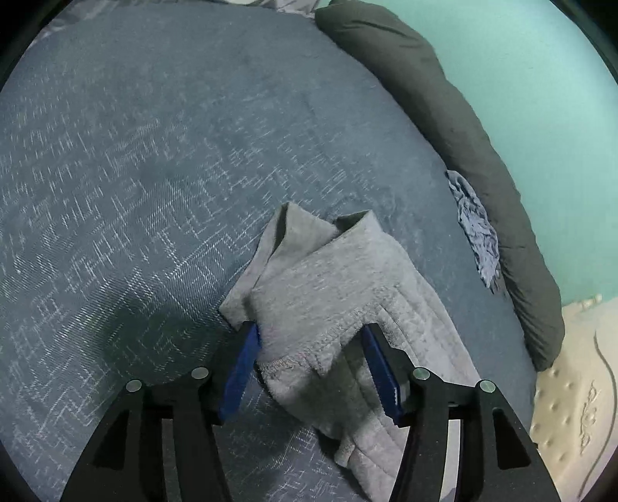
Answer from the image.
depth of the grey garment at (332, 294): 5.2 inches.
point (245, 220) distance from lens: 6.2 inches.
depth reading for point (458, 118): 19.1 inches.
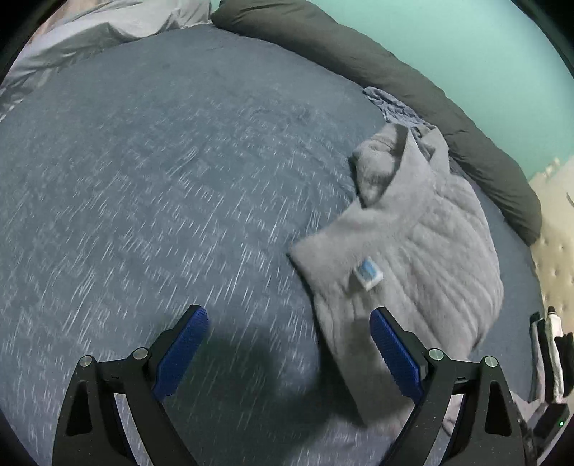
depth of point (240, 76): 12.6 inches.
the grey ribbed fleece garment at (423, 251) distance from lens: 4.8 inches.
depth reading for the blue bedcover at (161, 179): 6.5 inches.
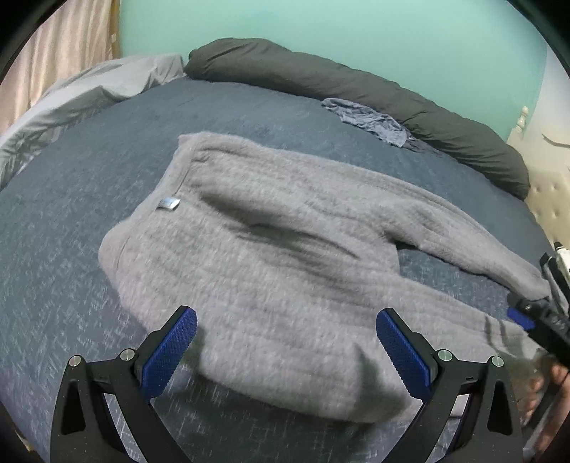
depth of the grey fleece sweater at (271, 249): 8.0 inches.
point (234, 212) distance from lens: 8.0 inches.
depth reading for point (177, 256): 5.8 inches.
